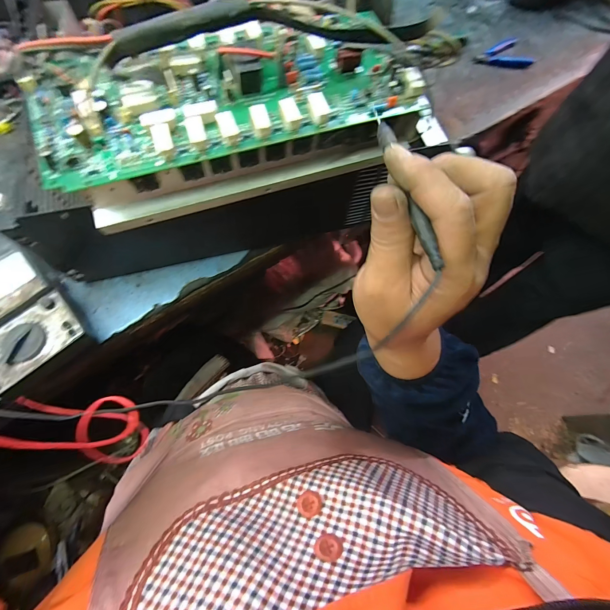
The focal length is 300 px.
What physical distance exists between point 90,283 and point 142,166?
277 mm

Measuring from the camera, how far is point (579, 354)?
47.85 inches

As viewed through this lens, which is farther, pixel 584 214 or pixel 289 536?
pixel 584 214

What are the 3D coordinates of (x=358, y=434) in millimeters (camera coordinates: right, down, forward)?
(55, 132, 302)

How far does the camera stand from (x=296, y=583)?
0.157 meters

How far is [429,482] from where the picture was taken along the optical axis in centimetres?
23.7

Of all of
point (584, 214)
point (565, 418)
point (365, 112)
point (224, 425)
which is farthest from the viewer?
point (565, 418)

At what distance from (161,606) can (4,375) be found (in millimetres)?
325

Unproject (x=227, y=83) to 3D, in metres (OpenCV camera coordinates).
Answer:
(-0.060, -0.172, 0.231)

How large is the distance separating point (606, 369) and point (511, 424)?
427mm

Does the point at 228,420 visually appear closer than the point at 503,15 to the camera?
Yes

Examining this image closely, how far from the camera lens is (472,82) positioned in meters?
0.594

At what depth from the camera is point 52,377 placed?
1.266 feet

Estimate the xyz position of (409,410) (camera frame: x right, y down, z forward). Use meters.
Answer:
(0.101, 0.102, 0.287)

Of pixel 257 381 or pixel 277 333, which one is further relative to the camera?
pixel 277 333

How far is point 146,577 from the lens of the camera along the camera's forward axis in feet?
0.550

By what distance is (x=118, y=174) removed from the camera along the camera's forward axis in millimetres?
219

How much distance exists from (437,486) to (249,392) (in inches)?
9.50

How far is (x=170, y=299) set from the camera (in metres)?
0.409

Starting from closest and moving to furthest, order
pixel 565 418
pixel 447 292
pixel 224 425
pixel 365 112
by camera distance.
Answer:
pixel 447 292
pixel 365 112
pixel 224 425
pixel 565 418

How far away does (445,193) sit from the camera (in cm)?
14.7

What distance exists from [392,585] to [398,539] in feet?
0.130

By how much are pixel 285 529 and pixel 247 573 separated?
3.5cm
